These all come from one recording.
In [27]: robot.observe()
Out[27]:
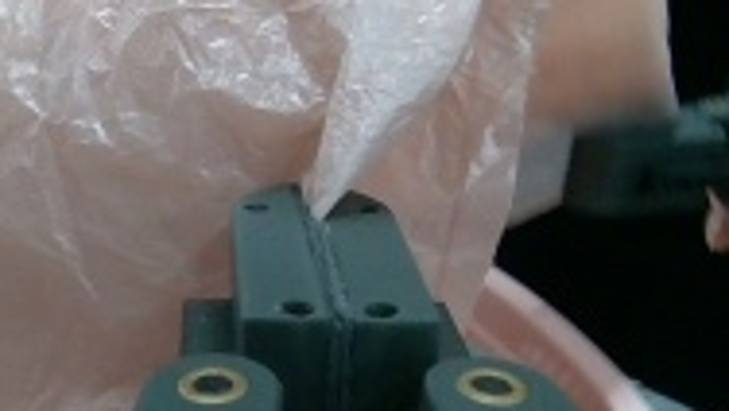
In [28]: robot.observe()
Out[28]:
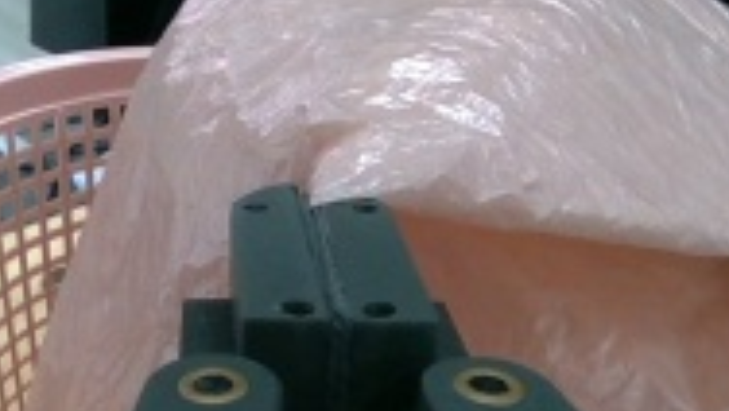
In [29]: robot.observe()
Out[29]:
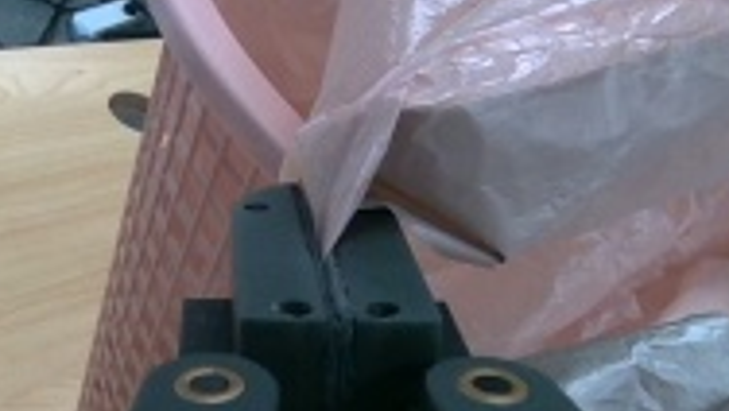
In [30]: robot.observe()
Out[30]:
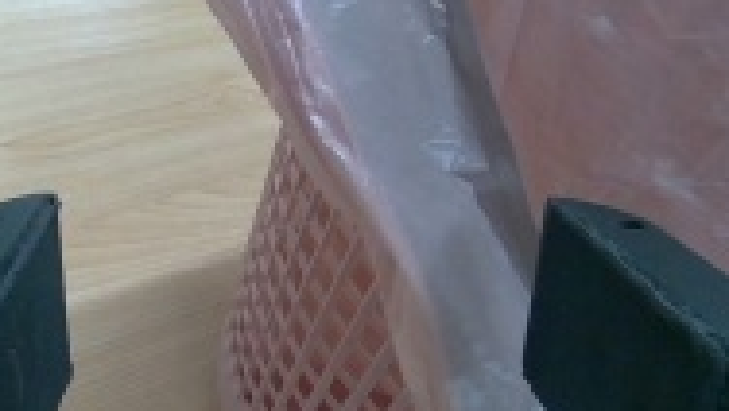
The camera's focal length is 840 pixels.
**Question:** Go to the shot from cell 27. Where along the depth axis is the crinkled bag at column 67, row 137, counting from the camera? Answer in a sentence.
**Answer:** From the look of it, the crinkled bag at column 67, row 137 is 133 mm from the camera.

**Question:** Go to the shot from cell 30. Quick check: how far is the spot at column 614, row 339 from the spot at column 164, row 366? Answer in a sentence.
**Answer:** The distance of the spot at column 614, row 339 from the spot at column 164, row 366 is about 241 mm.

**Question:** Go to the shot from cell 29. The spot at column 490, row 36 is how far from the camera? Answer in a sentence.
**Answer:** The camera is separated from the spot at column 490, row 36 by 127 mm.

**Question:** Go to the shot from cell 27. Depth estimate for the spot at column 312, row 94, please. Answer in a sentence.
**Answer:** The camera sees the spot at column 312, row 94 at a depth of 134 mm.

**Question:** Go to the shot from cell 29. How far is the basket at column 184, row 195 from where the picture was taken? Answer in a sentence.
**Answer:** The estimated depth of the basket at column 184, row 195 from the camera is 205 mm.

